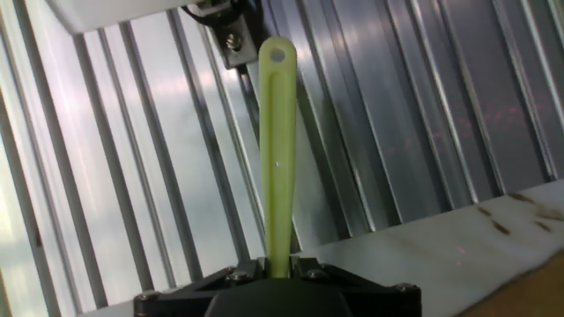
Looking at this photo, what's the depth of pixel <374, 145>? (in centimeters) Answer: 30.7 centimeters
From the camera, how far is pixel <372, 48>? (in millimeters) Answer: 308 millimeters
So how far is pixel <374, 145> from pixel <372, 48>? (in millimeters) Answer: 75 millimeters
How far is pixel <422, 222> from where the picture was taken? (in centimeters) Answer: 30.2 centimeters
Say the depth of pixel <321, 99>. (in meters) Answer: 0.310 meters
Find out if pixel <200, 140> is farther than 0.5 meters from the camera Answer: no
